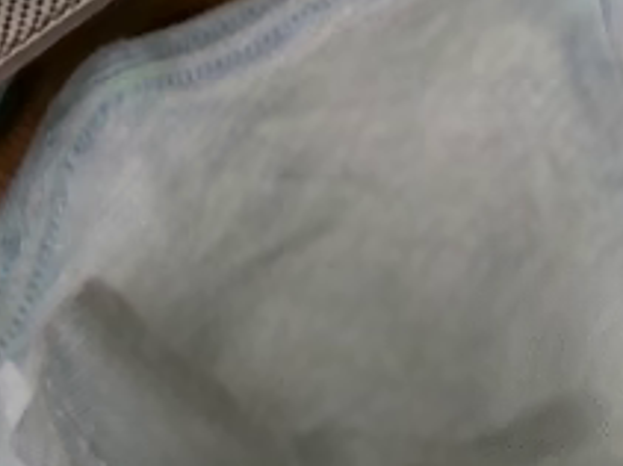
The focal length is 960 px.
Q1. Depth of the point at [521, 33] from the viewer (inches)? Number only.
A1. 8.3

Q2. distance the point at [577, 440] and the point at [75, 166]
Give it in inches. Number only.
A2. 5.1

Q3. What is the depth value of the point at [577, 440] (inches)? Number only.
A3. 8.7

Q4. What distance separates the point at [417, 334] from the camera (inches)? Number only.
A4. 8.3

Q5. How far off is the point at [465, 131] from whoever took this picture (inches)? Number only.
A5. 8.2

